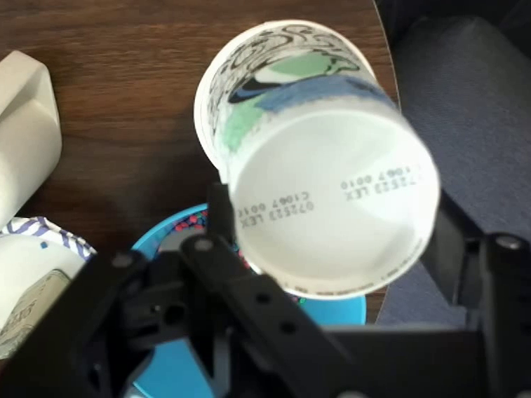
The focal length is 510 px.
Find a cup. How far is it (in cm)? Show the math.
Position in the image: (316, 151)
Edges: (229, 189), (408, 123)
Apparent span = √((408 - 229)² + (189 - 123)²) = 191 px
Physical span ≈ 5.5 cm
Depth = focal length · physical span / apparent span = 510 · 5.5 / 191 = 14.7 cm
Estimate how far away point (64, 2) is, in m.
0.344
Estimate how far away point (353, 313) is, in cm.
36.5
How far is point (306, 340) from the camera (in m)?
0.082
